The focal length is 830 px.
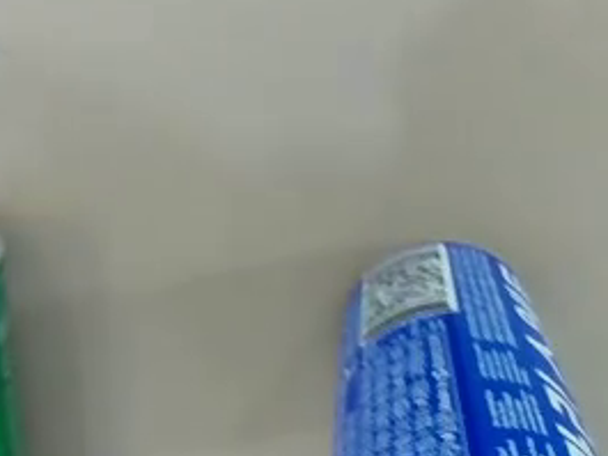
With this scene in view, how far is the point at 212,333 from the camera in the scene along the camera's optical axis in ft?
0.757

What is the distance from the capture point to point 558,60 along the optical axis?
199mm

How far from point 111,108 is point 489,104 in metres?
0.097

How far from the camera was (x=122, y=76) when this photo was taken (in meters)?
0.209

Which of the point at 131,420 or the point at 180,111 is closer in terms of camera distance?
the point at 180,111

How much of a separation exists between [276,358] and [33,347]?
0.240 feet

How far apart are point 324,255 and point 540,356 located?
0.074 meters

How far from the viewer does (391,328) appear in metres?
0.174

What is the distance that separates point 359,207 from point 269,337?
0.045m

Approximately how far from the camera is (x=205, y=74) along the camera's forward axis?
20.8cm

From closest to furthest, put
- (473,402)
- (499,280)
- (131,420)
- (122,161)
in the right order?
1. (473,402)
2. (499,280)
3. (122,161)
4. (131,420)

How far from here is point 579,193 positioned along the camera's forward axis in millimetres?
209

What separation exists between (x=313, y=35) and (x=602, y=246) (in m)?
0.095

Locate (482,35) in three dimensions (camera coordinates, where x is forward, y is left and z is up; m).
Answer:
(0.199, -0.043, 0.048)

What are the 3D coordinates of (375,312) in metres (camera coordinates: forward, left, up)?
(0.188, -0.016, -0.019)

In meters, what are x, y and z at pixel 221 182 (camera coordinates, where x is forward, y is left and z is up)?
(0.216, 0.022, 0.012)

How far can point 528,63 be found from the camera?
200 mm

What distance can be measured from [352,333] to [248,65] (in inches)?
2.81

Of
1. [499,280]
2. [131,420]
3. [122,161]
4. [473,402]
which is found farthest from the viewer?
[131,420]

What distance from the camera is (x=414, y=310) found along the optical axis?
0.580 feet

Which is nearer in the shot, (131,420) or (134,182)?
(134,182)

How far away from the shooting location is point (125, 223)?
222 mm

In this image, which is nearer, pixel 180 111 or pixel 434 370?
pixel 434 370
